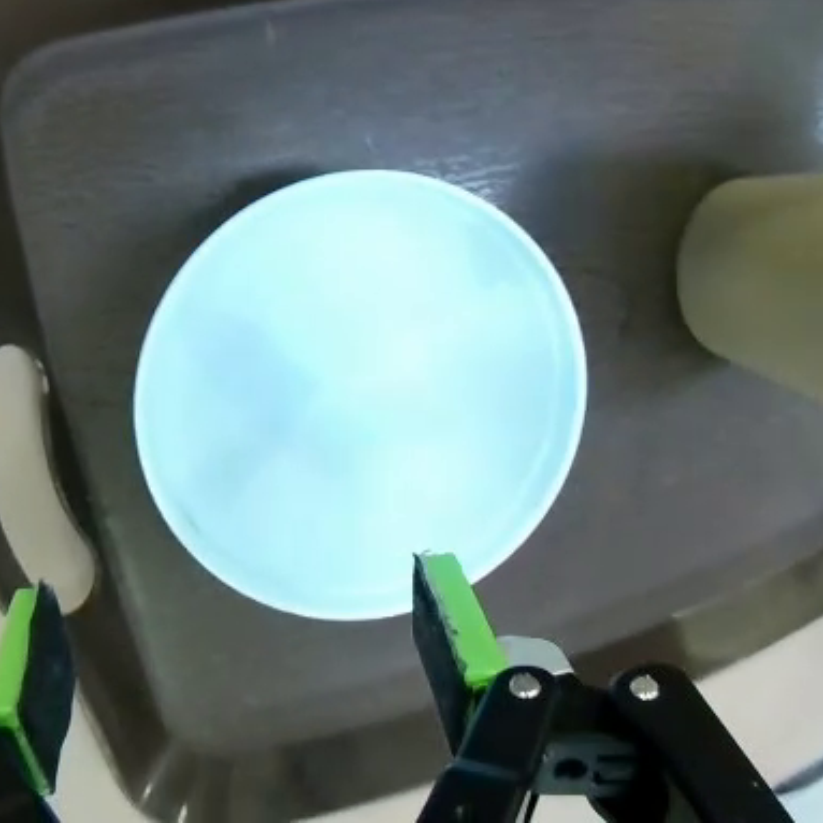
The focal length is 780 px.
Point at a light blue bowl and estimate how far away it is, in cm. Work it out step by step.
Location: (362, 387)
Opposite edges: (148, 490), (569, 298)
Span in pixels = √((569 − 148)² + (490 − 298)²) = 463 px
Actual span ≈ 11.4 cm
Depth = focal length × actual span ÷ span in pixels = 780 × 11.4 ÷ 463 = 19.2 cm
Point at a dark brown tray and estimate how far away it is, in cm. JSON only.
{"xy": [349, 50], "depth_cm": 22.4}
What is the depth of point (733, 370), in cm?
26.7
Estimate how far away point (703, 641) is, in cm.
27.4
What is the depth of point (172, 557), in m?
0.243
